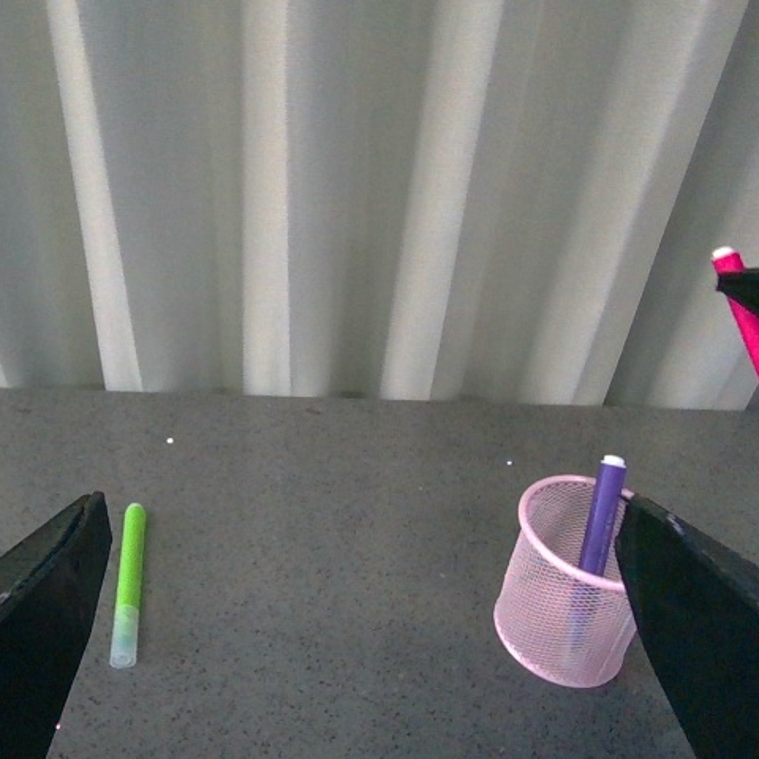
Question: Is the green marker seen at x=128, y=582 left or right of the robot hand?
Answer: left

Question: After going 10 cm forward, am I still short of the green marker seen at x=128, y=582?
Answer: Yes.

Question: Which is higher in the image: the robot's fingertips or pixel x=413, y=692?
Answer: The robot's fingertips.

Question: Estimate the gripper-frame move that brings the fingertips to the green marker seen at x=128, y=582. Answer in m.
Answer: left by 0.125 / down by 0.257 / forward by 0.226

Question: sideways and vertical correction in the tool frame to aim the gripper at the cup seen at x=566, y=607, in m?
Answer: right by 0.141 / down by 0.214

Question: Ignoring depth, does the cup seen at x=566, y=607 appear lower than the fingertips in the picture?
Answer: Yes.

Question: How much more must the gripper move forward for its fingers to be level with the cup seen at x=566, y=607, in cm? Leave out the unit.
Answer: 16.6

